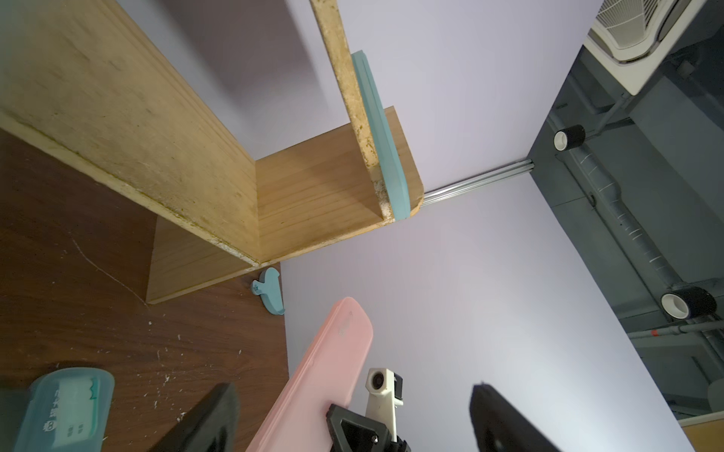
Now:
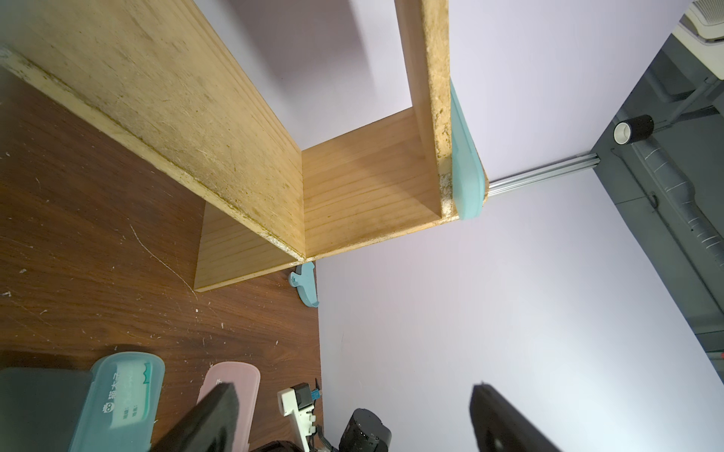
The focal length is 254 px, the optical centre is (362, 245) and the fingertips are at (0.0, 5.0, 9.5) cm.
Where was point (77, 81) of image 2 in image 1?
[9, 101]
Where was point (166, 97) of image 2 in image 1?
[104, 113]
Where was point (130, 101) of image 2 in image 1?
[65, 118]
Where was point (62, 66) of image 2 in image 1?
out of view
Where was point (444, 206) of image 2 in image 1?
[383, 209]
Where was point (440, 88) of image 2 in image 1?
[356, 108]
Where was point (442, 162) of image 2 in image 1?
[372, 170]
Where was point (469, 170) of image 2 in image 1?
[393, 176]
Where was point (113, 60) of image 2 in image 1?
[47, 80]
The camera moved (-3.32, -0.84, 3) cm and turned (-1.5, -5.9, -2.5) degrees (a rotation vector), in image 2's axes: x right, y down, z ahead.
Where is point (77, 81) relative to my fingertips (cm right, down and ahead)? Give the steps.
In image 1: (9, 101)
Lens distortion: small
Corrected for the turn = (9, 101) rotated by (1.5, 5.9, 2.5) degrees = (78, 97)
Parallax in y = 97 - 81 = 16 px
Pixels from centre = 97 - 245 = -148 px
Depth = (focal length × move down - pixels from centre × move ahead) / parallax = (254 × (-0.84) - (-148) × 3) / 16 = (-213.36 - (-444)) / 16 = 230.64 / 16 = 14.4 cm
Right of the camera ≈ -16.1 cm
Down from the camera ≈ -8.8 cm
Offset = (right, down, depth) - fingertips = (-16.1, -8.8, 14.4) - (0.0, 5.0, 9.5) = (-16.1, -13.8, 4.9) cm
Between the fingers? no
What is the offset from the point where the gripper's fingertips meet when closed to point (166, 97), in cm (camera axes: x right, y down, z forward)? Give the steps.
In image 1: (104, 113)
Lens distortion: small
Corrected for the turn = (104, 113) rotated by (1.5, 5.9, 2.5) degrees = (155, 107)
Parallax in x = 155 - 166 = -11 px
Pixels from centre = 155 - 362 = -207 px
Depth = (focal length × move right - pixels from centre × move ahead) / parallax = (254 × (-3.32) - (-207) × 3) / (-11) = (-843.28 - (-621)) / (-11) = -222.28 / (-11) = 20.2 cm
Right of the camera ≈ -15.6 cm
Down from the camera ≈ -11.1 cm
Offset = (right, down, depth) - fingertips = (-15.6, -11.1, 20.2) - (0.0, 5.0, 9.5) = (-15.6, -16.1, 10.7) cm
Between the fingers? no
